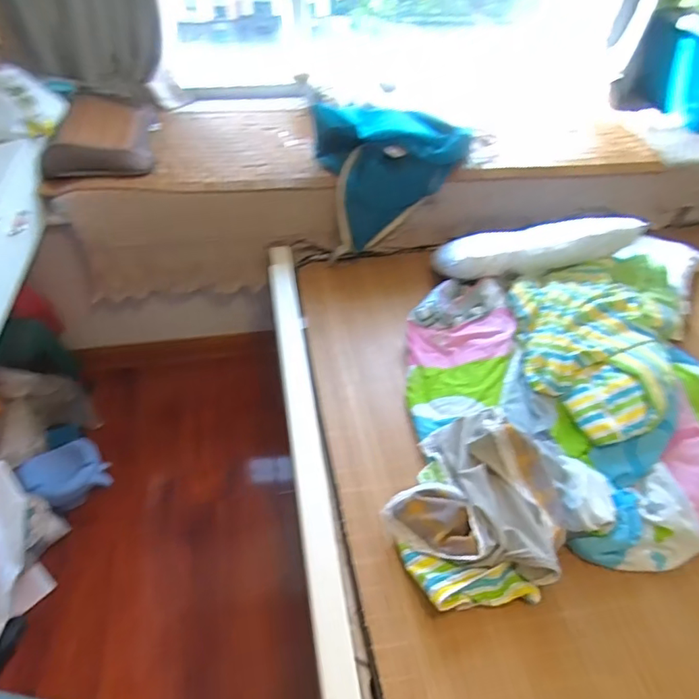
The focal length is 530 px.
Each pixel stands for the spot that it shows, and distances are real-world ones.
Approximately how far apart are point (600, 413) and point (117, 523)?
1.26 m

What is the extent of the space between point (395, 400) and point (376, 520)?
0.31 metres

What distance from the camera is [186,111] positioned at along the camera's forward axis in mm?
1788

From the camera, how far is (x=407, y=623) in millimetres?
898

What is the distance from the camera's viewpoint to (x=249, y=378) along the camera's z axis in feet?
5.78

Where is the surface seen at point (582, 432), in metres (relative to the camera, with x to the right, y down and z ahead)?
(0.491, 0.176, 1.122)

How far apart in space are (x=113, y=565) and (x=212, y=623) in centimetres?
30.9

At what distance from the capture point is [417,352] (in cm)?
132.5

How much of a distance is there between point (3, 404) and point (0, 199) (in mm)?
613

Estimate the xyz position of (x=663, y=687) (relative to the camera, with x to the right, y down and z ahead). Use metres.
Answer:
(0.509, 0.548, 0.861)

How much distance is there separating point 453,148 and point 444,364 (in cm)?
67.9

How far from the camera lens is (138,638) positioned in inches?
50.02

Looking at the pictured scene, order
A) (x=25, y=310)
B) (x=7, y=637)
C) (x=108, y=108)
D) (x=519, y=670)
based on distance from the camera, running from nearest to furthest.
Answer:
(x=519, y=670)
(x=7, y=637)
(x=25, y=310)
(x=108, y=108)

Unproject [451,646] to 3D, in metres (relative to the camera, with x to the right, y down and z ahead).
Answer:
(0.168, 0.487, 0.871)

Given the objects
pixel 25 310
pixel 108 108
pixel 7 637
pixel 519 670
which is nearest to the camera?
pixel 519 670

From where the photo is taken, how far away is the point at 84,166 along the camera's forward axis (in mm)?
1536

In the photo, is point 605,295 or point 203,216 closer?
point 605,295

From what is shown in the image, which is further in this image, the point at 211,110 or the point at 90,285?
the point at 211,110

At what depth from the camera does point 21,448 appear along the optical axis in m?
1.54

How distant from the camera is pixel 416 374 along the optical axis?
1289 mm

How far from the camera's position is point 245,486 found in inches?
61.84

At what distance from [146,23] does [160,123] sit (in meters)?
0.29

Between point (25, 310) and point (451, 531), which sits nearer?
point (451, 531)
